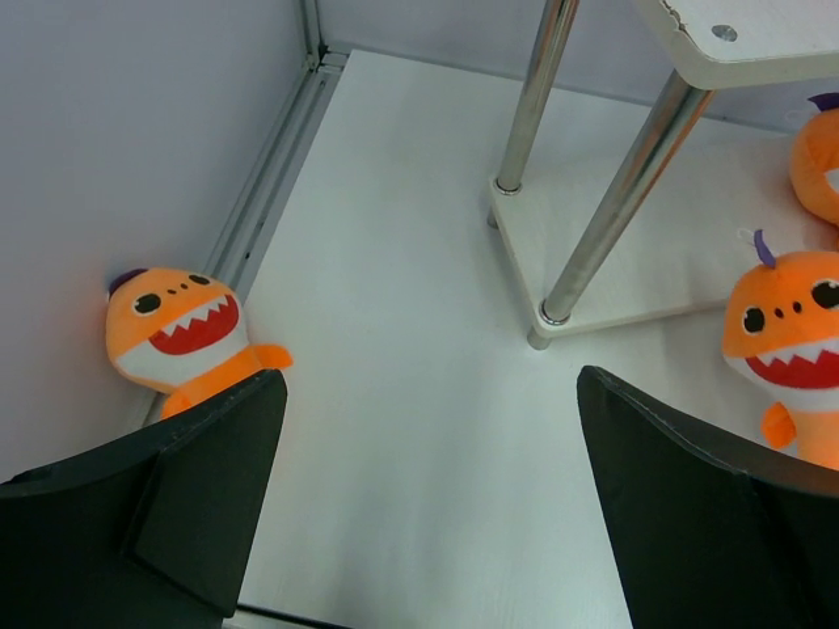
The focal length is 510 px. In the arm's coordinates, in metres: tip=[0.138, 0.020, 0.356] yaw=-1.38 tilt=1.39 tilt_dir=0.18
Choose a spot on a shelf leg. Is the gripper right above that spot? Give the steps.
Shelf leg: pixel (679, 105)
Where the gripper would land: (405, 530)
Error right in the image ≈ 0.133 m
Error up in the image ≈ 0.171 m
Image right, in the arm's axes = (cos(yaw), sin(yaw)) = (cos(-1.38), sin(-1.38)) = (0.190, -0.982)
Image up, in the arm's axes = (-sin(yaw), cos(yaw)) = (0.982, 0.190)
Move = error right * image right + error up * image up = 0.133 * (0.190, -0.982) + 0.171 * (0.982, 0.190) = (0.193, -0.098) m
Goal = tip + move = (0.138, 0.020) + (0.193, -0.098) = (0.331, -0.078) m
Length of the move = sqrt(0.193^2 + (-0.098)^2) = 0.216 m
Lined up (within 0.02 m)? 0.216 >= 0.02, so no
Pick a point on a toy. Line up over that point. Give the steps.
Toy: pixel (176, 337)
Where the gripper would land: (405, 530)
Error right in the image ≈ -0.197 m
Error up in the image ≈ 0.136 m
Image right, in the arm's axes = (cos(yaw), sin(yaw)) = (cos(-1.38), sin(-1.38)) = (0.190, -0.982)
Image up, in the arm's axes = (-sin(yaw), cos(yaw)) = (0.982, 0.190)
Move = error right * image right + error up * image up = -0.197 * (0.190, -0.982) + 0.136 * (0.982, 0.190) = (0.096, 0.219) m
Goal = tip + move = (0.138, 0.020) + (0.096, 0.219) = (0.234, 0.239) m
Length of the move = sqrt(0.096^2 + 0.219^2) = 0.239 m
Already lined up (within 0.02 m)? 0.239 >= 0.02, so no
